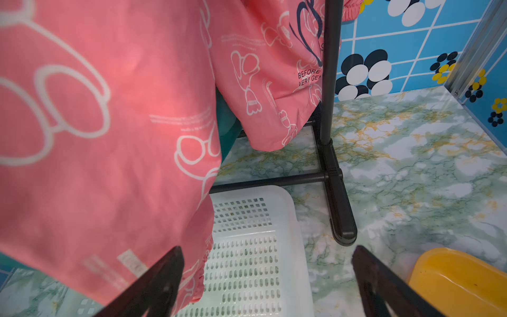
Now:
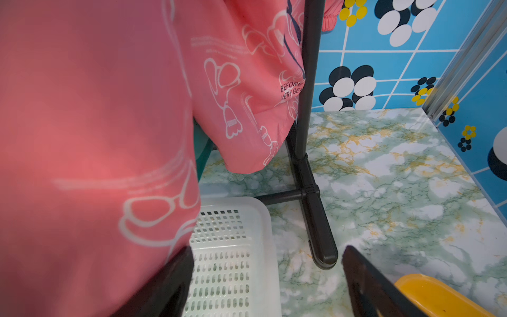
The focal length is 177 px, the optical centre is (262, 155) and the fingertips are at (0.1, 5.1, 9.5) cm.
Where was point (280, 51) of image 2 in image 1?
[288, 43]
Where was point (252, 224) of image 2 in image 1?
[278, 212]
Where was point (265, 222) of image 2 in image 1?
[289, 207]
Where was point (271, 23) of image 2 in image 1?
[278, 21]
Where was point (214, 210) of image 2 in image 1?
[241, 200]
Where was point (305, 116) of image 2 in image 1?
[329, 102]
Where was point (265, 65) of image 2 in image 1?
[282, 54]
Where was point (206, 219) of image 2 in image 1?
[235, 208]
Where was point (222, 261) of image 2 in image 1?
[252, 246]
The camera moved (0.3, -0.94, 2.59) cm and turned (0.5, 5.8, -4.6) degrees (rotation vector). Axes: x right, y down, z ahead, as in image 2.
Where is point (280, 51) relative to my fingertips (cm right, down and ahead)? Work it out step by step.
Same point in image 1: (288, 43)
Lens distortion: small
Without the rotation = (288, 43) rotated by (-0.5, -5.8, 4.6) degrees = (278, 48)
Disparity in y = 48 − 51 = -3 px, too small to triangulate
Estimated depth ≈ 17.3 cm
Right of the camera ≈ 1.7 cm
Down from the camera ≈ -9.5 cm
Offset = (right, down, depth) − fingertips = (1.7, -9.5, 17.3) − (0.1, 5.1, 9.5) = (1.6, -14.6, 7.8) cm
If I closed now, would that point be between the fingertips? no
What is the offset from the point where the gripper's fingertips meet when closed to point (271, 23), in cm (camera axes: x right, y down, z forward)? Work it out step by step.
Same point in image 1: (278, 21)
Lens distortion: small
Without the rotation = (278, 21) rotated by (-0.5, -5.8, 4.6) degrees = (270, 25)
Disparity in y = 25 − 23 = 2 px, too small to triangulate
Estimated depth ≈ 15.3 cm
Right of the camera ≈ 0.7 cm
Down from the camera ≈ -10.7 cm
Offset = (right, down, depth) − fingertips = (0.7, -10.7, 15.3) − (0.1, 5.1, 9.5) = (0.6, -15.8, 5.8) cm
If I closed now, would that point be between the fingertips? no
